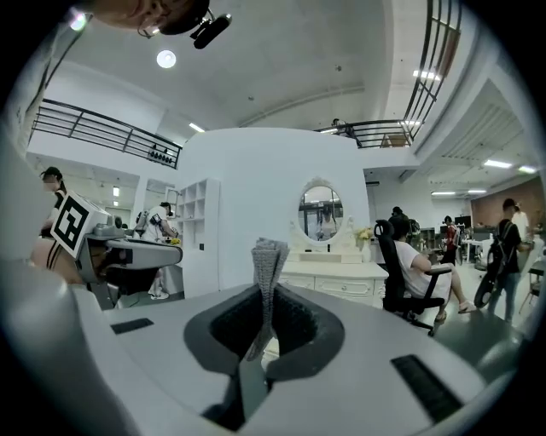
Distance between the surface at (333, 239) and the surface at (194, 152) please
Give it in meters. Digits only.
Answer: 3.247
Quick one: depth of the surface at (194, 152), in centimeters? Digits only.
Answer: 250.0
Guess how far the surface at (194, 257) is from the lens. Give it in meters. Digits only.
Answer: 1.546
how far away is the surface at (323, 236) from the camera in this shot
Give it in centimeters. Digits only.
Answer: 122.1
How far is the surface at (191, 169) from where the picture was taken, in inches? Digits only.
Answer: 95.9
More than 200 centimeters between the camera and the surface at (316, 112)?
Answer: Yes.
